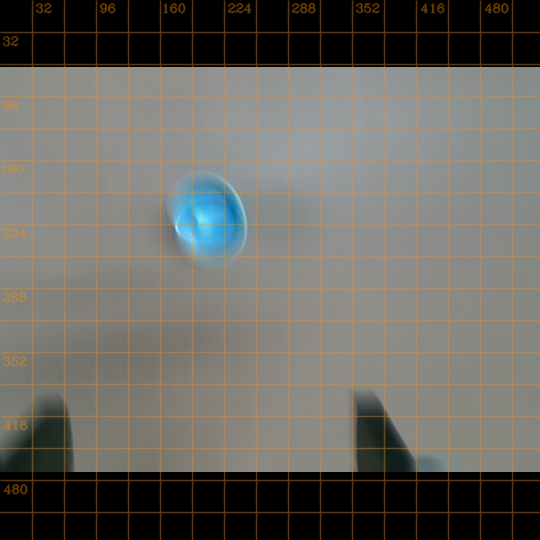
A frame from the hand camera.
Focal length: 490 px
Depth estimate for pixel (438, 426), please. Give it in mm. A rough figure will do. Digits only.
680

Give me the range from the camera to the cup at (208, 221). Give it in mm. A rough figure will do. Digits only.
621

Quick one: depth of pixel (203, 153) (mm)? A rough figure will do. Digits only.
613

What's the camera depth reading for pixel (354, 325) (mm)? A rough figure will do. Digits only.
653

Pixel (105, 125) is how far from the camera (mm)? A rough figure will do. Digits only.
597

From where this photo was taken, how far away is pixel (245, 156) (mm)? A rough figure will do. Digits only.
616

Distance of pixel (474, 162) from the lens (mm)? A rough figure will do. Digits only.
629

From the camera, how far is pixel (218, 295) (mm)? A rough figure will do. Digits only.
639

